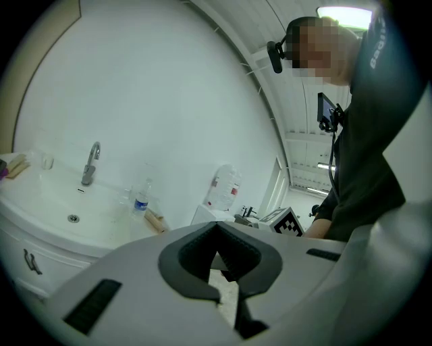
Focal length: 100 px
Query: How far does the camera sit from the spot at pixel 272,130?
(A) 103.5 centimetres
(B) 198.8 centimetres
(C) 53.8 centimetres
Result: B
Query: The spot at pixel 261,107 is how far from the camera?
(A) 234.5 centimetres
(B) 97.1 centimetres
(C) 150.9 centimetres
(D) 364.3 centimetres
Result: C
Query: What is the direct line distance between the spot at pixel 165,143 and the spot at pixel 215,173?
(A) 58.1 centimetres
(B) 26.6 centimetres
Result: A
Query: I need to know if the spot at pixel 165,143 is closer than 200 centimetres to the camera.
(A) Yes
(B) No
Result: A
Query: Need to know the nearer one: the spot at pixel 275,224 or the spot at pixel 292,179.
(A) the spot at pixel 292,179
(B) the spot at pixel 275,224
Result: B
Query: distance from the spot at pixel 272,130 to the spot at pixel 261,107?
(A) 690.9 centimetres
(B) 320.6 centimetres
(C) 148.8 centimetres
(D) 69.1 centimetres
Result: D
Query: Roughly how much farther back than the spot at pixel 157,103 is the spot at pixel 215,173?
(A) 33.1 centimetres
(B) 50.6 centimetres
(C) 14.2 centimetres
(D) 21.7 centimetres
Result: B
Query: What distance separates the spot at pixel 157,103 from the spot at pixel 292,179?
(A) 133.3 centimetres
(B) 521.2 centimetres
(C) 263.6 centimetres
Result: B
